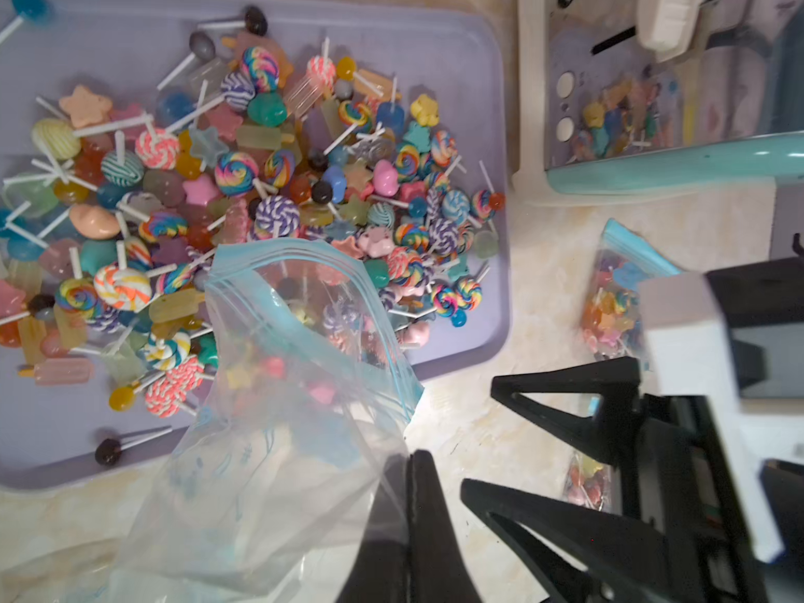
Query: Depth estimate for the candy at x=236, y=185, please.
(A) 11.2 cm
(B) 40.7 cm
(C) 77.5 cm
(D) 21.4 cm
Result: (D)
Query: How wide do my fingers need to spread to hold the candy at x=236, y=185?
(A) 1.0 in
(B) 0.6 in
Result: (A)
